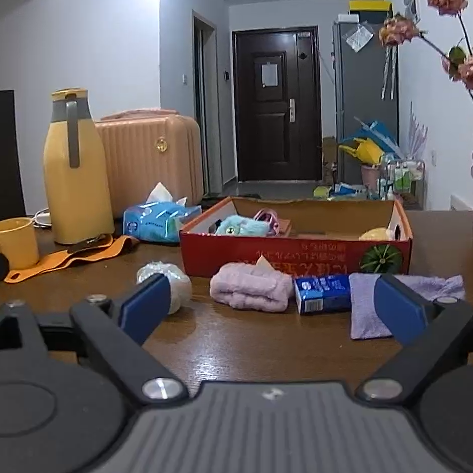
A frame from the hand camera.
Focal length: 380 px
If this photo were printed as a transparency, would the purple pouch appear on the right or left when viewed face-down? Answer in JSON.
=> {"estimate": "left"}
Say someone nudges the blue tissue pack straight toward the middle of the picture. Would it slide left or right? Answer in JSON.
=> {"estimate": "left"}
